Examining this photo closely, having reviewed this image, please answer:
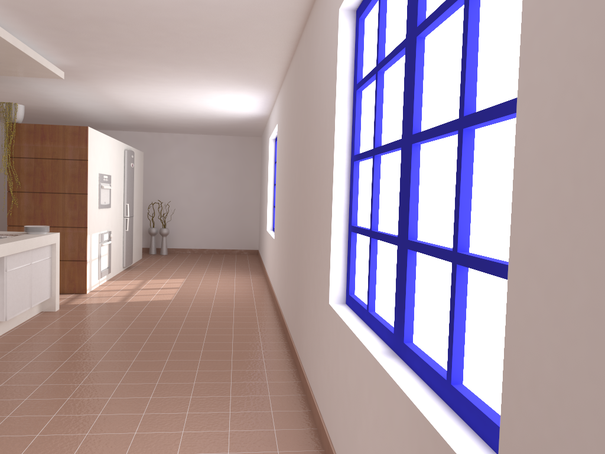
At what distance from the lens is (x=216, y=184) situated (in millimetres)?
11066

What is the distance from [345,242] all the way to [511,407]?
68.5 inches

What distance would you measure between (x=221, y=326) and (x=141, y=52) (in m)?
2.62

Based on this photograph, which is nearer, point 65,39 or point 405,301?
point 405,301

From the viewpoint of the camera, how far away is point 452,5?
4.53ft

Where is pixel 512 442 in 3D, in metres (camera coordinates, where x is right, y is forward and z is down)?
(0.35, 0.87, 0.36)

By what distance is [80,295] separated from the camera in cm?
622

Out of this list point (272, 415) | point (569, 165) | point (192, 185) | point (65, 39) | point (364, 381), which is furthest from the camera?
point (192, 185)

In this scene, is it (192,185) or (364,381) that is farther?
(192,185)

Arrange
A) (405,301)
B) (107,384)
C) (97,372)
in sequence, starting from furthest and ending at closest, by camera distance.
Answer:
(97,372)
(107,384)
(405,301)

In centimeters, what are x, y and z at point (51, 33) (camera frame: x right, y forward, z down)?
(-204, 426, -157)

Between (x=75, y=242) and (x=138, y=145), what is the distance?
4.99 m

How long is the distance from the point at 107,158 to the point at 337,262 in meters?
5.50

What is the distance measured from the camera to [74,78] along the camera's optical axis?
19.4 feet

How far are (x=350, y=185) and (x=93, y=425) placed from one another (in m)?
1.84

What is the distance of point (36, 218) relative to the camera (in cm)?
618

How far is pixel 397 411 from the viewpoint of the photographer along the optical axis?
4.85 feet

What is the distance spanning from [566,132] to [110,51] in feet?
15.5

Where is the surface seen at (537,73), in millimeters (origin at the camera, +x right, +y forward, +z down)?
(368, 819, -241)

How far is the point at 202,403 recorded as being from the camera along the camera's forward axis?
10.2ft

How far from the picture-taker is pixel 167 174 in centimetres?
1093

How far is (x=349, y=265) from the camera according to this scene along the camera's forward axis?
2561mm

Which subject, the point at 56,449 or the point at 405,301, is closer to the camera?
the point at 405,301
